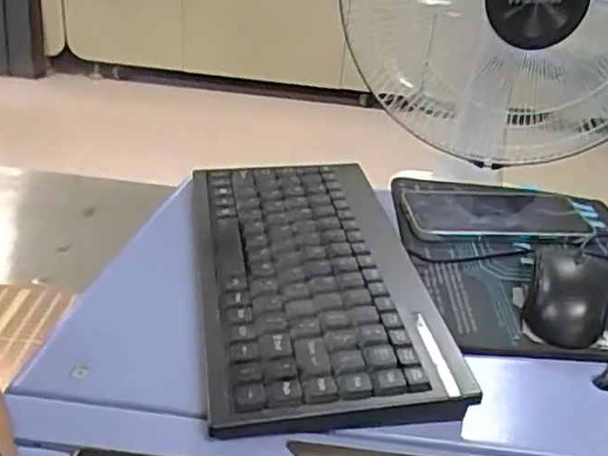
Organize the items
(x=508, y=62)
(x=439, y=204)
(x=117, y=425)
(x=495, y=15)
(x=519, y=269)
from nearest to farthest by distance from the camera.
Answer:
(x=117, y=425), (x=519, y=269), (x=439, y=204), (x=495, y=15), (x=508, y=62)

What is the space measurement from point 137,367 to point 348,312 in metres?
0.125

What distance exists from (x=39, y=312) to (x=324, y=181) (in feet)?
1.674

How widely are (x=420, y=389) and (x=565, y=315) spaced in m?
0.144

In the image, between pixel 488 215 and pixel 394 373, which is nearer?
pixel 394 373

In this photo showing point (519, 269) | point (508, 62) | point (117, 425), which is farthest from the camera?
point (508, 62)

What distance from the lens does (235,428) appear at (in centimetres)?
34.8

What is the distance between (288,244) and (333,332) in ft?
0.342

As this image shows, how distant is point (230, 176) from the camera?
57.3 centimetres

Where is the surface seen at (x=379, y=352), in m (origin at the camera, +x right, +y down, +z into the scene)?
(0.043, 0.071, 0.386)

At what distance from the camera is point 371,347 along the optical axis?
1.275 ft

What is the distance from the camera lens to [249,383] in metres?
0.366

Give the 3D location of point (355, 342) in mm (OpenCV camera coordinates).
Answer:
(30, 66, 392)

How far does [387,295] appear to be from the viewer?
0.431 m

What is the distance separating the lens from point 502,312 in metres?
0.469

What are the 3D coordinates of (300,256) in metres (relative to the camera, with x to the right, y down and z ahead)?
(-0.002, 0.020, 0.471)

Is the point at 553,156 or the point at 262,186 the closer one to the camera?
the point at 262,186

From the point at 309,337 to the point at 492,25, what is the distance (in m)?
0.671

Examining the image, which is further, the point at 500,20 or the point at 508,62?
the point at 508,62

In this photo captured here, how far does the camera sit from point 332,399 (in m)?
0.357

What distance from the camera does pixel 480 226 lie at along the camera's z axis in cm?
56.6

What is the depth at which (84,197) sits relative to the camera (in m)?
1.105

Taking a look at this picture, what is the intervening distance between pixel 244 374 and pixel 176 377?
41 mm
